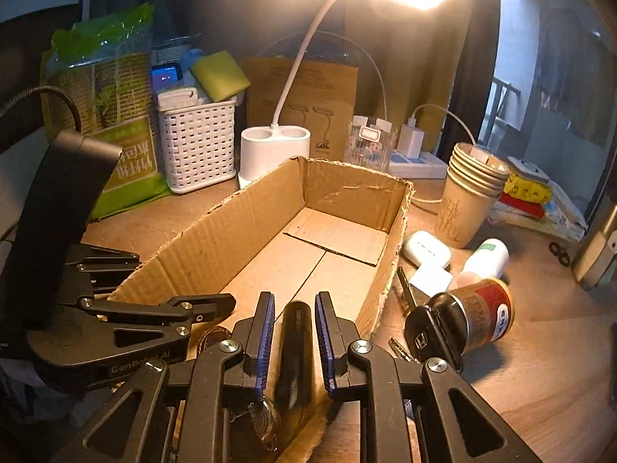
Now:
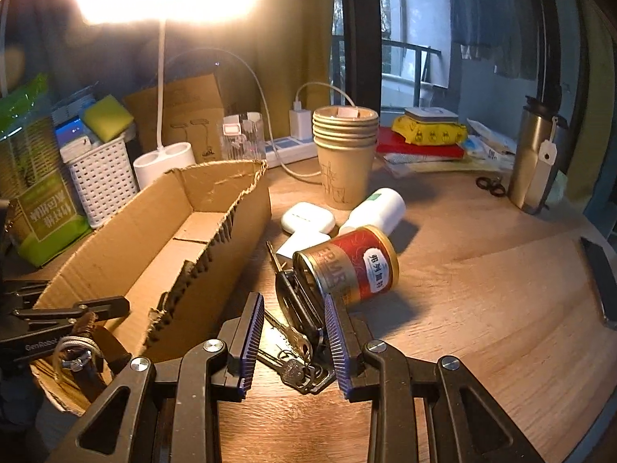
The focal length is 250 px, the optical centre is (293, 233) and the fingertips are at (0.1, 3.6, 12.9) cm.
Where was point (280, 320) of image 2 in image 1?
[404, 350]
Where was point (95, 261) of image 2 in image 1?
[202, 247]
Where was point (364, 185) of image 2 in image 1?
[476, 230]
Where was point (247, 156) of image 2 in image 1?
[375, 166]
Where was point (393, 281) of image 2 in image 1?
[503, 335]
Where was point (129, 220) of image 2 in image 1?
[249, 204]
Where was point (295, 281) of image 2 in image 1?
[437, 320]
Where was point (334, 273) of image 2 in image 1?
[479, 322]
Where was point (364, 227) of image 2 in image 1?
[493, 280]
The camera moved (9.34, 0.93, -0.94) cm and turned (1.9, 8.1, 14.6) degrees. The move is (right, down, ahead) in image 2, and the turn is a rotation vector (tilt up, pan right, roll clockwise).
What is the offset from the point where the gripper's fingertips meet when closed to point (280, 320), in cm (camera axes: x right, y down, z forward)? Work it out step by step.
Match in image 1: (404, 350)
Lens distortion: too large to triangulate
Depth by eye ~ 18.3 cm
Right of the camera ~ -1.0 cm
Down from the camera ~ 6.7 cm
Offset = (right, down, depth) - fingertips = (-1.0, 6.7, 18.3) - (0.1, 3.6, 12.9) = (-1.1, 3.1, 5.4) cm
Between the fingers? no
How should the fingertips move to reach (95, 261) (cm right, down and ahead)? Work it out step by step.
Match in image 1: (202, 247)
Lens distortion: too large to triangulate
Depth by eye ~ 17.1 cm
Right of the camera ~ -17.8 cm
Down from the camera ~ 2.6 cm
Offset = (right, down, depth) - fingertips = (-17.8, 2.6, 17.1) - (0.1, 3.6, 12.9) = (-17.9, -1.0, 4.2) cm
Between the fingers? no
